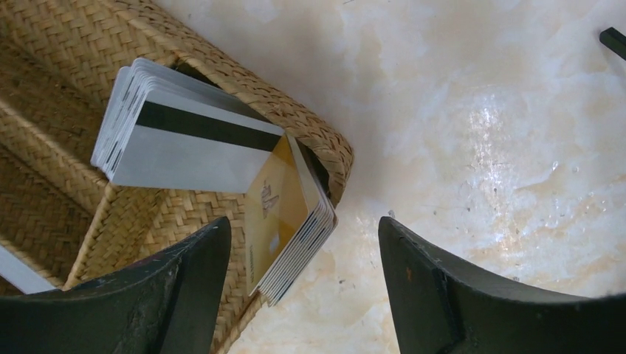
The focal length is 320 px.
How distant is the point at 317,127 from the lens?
0.165 meters

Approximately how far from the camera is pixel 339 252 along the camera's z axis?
0.709ft

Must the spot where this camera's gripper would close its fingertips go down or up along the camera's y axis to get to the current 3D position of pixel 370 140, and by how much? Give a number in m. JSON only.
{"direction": "up", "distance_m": 0.044}

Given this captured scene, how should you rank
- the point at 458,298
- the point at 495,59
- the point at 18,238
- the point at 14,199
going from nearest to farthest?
the point at 458,298
the point at 495,59
the point at 18,238
the point at 14,199

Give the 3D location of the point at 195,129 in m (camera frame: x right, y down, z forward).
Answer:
(-0.059, -0.025, 0.161)

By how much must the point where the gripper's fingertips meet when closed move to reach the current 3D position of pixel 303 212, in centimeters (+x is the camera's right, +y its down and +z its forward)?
(0.0, -0.6, -1.2)

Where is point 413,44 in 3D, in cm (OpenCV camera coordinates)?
(5.6, -7.5, 17.8)

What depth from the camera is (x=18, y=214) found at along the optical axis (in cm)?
22.0

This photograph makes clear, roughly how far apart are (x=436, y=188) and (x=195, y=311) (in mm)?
149

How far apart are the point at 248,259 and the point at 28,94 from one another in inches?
6.85

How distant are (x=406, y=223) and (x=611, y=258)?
0.114 meters

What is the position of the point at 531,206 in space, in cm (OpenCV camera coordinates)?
(12.6, 1.6, 18.2)

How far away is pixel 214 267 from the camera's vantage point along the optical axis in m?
0.120

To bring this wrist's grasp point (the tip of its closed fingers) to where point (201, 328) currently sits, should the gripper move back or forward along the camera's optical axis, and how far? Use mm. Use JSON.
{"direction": "back", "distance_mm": 42}

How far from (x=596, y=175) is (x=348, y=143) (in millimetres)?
136

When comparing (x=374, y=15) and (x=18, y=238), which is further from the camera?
(x=18, y=238)

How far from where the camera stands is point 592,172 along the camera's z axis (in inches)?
6.73

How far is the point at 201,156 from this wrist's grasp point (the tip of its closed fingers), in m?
0.071

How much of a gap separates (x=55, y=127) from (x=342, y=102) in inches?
6.68

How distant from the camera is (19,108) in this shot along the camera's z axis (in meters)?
0.180

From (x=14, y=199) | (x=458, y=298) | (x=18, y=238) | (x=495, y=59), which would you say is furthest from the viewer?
(x=14, y=199)

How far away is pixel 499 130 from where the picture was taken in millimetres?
177

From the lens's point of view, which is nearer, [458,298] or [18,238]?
[458,298]

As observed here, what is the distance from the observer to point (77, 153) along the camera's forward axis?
0.176 meters

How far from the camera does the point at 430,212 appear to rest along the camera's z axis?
19.6cm

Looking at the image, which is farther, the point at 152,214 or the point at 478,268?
the point at 152,214

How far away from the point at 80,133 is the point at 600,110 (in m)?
0.294
